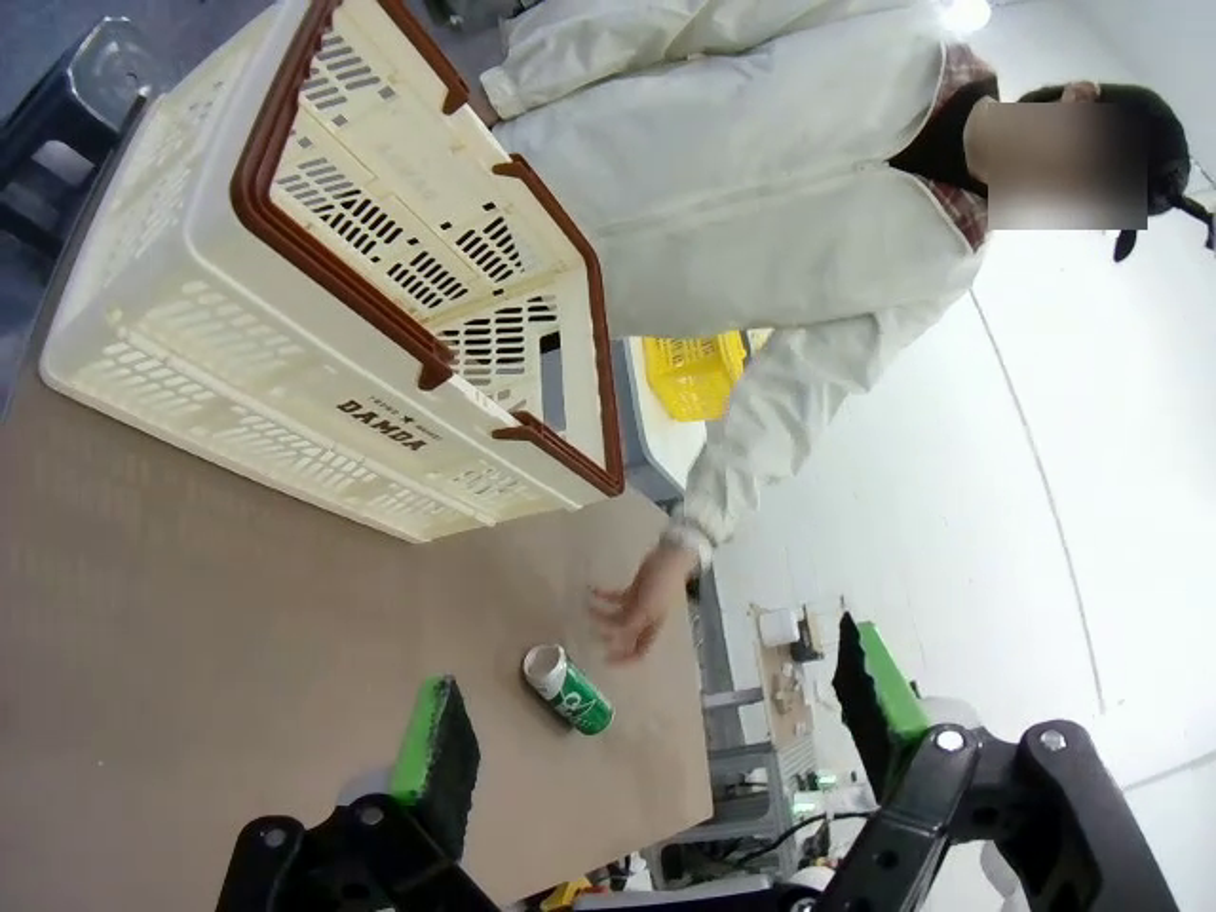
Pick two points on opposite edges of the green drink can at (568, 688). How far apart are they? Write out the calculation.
Actual size ≈ 5.1 cm
Endpoints: (550, 704), (585, 674)
Size in the image = √((585 − 550)² + (704 − 674)²) = 46 px
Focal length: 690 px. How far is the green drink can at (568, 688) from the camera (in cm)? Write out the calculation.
Distance from the camera = focal length × actual size / size in the image = 690 × 5.1 / 46 = 76.5 cm
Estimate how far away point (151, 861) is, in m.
0.281
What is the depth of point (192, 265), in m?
0.250
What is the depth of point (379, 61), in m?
0.402
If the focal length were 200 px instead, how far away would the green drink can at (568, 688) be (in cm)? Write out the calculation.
Distance from the camera = focal length × actual size / size in the image = 200 × 5.1 / 46 = 22.2 cm
